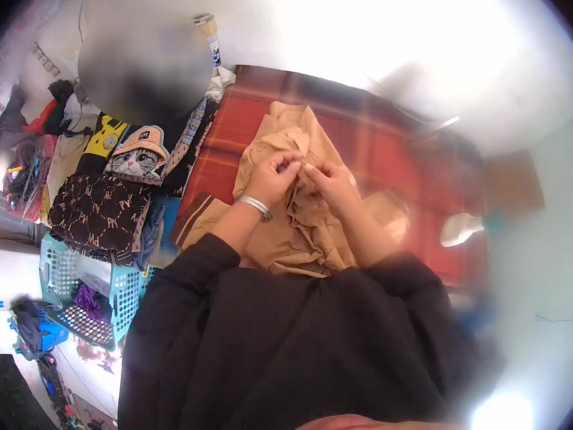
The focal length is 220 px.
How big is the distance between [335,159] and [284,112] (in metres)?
0.206

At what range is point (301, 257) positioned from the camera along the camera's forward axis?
18.63 inches

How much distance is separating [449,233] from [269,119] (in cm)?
59.9

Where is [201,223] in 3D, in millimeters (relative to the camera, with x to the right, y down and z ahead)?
(-199, 18, 491)

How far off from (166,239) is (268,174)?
0.327 meters

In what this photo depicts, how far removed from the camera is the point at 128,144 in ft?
1.430

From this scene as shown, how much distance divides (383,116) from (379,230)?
493 mm

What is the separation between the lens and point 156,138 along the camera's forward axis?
445 mm

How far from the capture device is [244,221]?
358 millimetres

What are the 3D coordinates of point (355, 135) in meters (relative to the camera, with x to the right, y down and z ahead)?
(0.204, -0.239, 0.607)

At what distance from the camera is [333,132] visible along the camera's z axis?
613mm

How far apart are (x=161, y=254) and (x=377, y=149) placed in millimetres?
667

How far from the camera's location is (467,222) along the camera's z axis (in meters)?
0.454

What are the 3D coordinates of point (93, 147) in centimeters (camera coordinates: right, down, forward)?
(-57.8, -21.1, 44.9)

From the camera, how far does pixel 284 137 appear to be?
1.418 ft

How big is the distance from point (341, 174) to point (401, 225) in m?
0.251

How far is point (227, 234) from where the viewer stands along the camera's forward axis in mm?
352

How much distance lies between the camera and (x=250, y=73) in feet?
2.048
